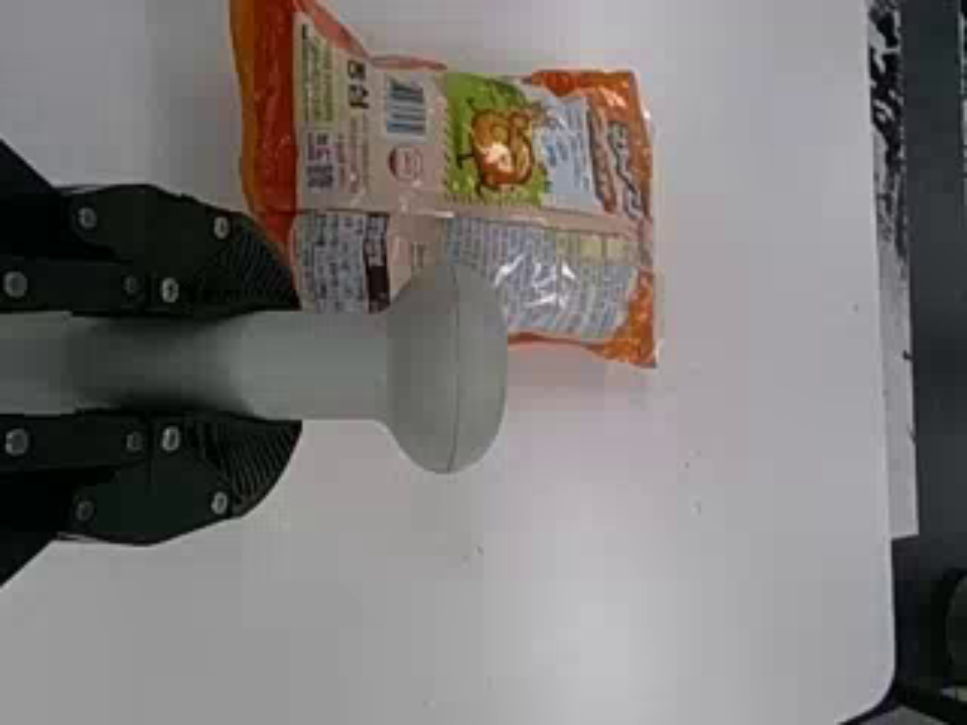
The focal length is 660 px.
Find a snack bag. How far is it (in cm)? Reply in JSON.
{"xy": [421, 164], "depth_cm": 27.6}
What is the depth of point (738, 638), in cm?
45.0
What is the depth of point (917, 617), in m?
1.825
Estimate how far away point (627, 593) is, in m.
0.404
